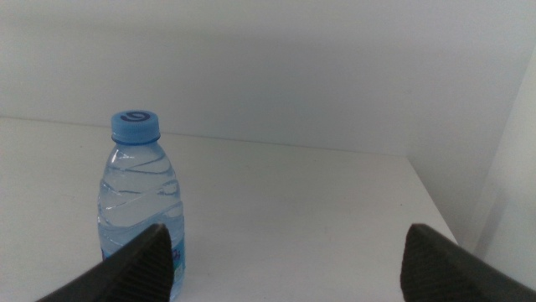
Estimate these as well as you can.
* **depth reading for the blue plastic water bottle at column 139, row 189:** 273 mm.
